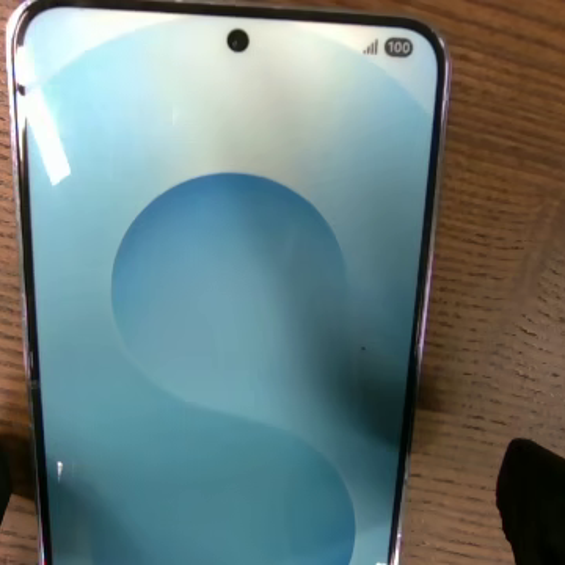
> In gripper coordinates, how is the phone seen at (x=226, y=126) offset from the fingertips in inches? No need to be exact.
The fingertips need to go 0 inches to the left, 2 inches up and 1 inch forward.
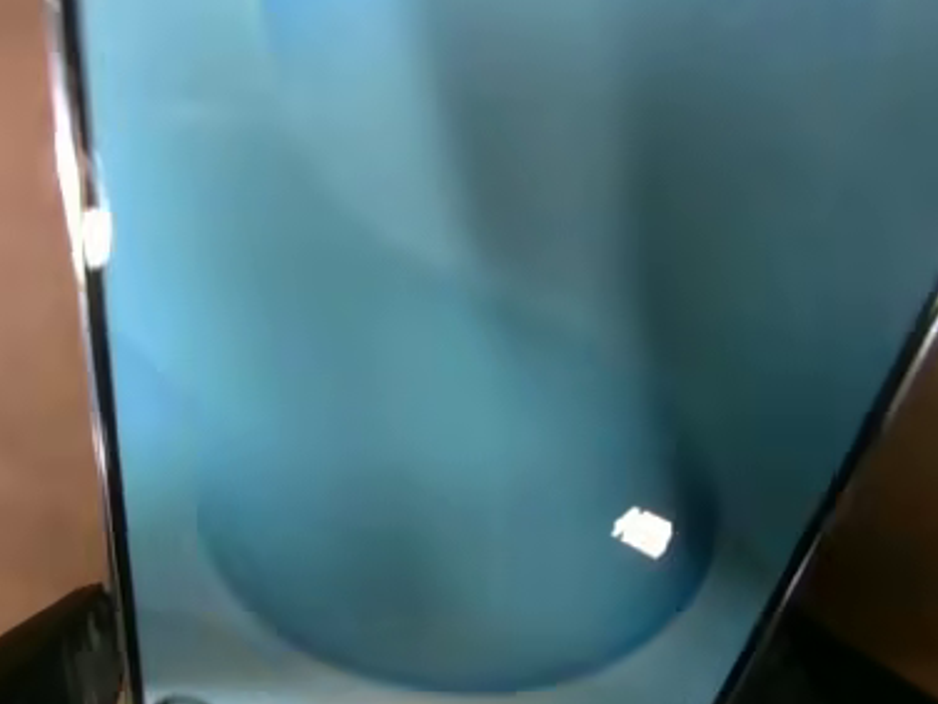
> In gripper coordinates, how is the phone offset from the fingertips in inches? No need to be exact.
The fingertips need to go 0 inches to the right, 2 inches up and 1 inch back.
